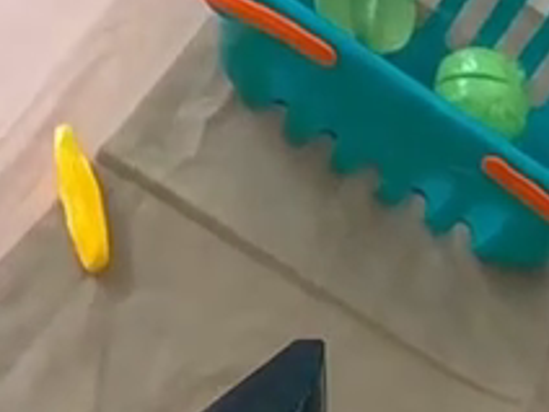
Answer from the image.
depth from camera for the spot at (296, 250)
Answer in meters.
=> That's 0.378 m.
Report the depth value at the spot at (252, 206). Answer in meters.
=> That's 0.383 m.
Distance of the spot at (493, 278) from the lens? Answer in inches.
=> Depth: 15.4 in.
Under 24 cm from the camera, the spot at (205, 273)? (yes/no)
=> No
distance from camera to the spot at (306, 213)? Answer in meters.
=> I'd estimate 0.387 m.
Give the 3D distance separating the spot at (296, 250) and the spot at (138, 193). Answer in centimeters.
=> Best guess: 7.3 cm.
